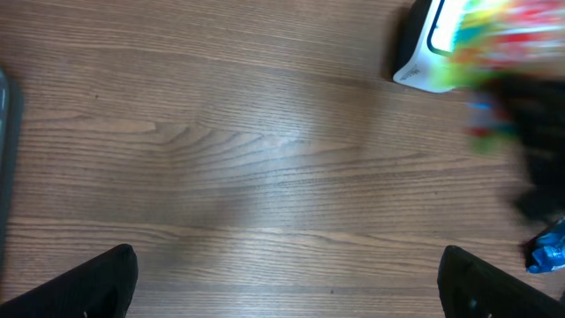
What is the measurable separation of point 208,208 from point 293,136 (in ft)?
0.465

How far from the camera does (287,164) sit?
1.240 feet

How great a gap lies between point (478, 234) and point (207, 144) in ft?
1.364

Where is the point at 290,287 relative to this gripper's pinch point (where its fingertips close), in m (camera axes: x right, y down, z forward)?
(0.010, 0.132, 0.278)

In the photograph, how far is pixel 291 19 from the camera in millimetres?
386

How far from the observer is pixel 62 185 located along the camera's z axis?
1.075 feet

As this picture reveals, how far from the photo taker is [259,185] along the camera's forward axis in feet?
1.214

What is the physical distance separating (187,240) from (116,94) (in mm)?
196

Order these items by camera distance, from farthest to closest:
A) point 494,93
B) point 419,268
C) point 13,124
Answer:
point 419,268
point 13,124
point 494,93

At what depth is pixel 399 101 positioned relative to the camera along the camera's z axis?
41.1cm

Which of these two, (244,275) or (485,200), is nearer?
(244,275)

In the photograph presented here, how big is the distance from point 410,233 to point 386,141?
13.6 cm

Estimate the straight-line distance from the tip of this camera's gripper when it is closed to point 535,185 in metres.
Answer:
0.183

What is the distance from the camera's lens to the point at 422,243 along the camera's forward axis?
41.1 cm

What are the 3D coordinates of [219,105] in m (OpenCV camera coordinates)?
(-0.082, -0.069, 0.364)

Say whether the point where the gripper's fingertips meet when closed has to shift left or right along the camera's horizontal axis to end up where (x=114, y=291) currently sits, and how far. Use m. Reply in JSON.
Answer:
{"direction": "left", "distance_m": 0.049}

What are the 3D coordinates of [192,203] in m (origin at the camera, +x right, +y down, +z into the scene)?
(-0.113, 0.053, 0.354)

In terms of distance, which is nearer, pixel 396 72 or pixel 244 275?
pixel 244 275

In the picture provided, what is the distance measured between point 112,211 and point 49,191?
0.071 meters

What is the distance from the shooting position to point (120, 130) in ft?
1.121

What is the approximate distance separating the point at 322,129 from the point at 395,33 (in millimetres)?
183

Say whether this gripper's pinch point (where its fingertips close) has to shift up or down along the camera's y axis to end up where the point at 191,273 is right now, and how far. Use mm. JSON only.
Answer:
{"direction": "down", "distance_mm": 105}

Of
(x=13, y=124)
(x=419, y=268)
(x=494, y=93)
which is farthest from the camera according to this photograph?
(x=419, y=268)

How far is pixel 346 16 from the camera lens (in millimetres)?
401

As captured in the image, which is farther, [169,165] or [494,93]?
[169,165]

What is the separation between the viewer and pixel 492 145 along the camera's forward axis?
438 mm

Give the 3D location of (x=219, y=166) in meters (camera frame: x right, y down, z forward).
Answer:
(-0.081, 0.008, 0.361)
